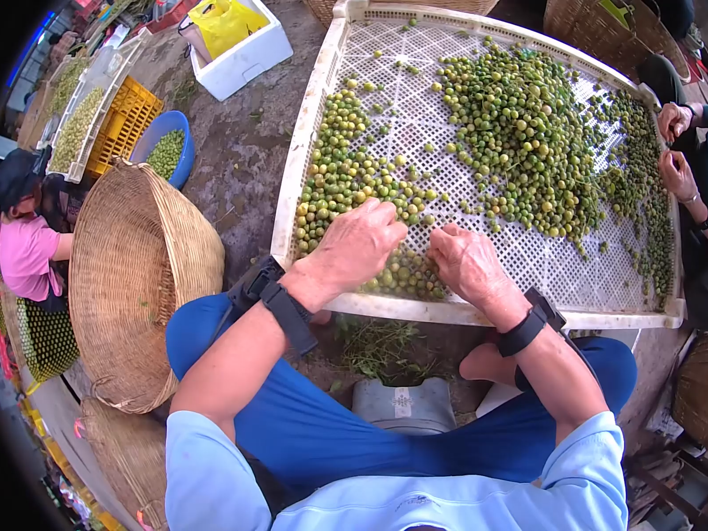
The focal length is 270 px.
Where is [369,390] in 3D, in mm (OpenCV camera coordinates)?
(30, 294, 593)

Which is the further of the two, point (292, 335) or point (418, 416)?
point (418, 416)

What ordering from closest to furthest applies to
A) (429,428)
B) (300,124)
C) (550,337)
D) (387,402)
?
(550,337), (300,124), (429,428), (387,402)

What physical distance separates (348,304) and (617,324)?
437 millimetres

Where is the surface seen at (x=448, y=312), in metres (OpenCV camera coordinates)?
(0.116, 0.059, 0.322)

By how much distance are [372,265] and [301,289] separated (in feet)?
0.246

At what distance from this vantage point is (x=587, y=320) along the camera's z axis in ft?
0.948

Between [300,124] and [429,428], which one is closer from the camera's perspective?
[300,124]

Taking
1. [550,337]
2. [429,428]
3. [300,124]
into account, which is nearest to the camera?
[550,337]

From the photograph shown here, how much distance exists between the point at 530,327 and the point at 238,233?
71.0 cm

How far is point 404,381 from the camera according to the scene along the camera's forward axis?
2.101 ft

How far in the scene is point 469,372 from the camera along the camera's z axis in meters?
0.560

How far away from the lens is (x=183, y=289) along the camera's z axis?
1.329 ft

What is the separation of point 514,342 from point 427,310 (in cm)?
11.4

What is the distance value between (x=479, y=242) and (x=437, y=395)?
1.373 ft

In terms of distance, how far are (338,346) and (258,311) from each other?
0.447 m

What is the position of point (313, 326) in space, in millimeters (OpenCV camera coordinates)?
(-105, 152, 673)

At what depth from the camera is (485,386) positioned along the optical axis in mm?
613

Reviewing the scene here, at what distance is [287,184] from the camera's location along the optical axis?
35.4cm

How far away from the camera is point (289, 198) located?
355mm

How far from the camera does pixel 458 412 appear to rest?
0.629 metres

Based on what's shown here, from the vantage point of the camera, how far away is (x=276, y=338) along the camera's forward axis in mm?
253
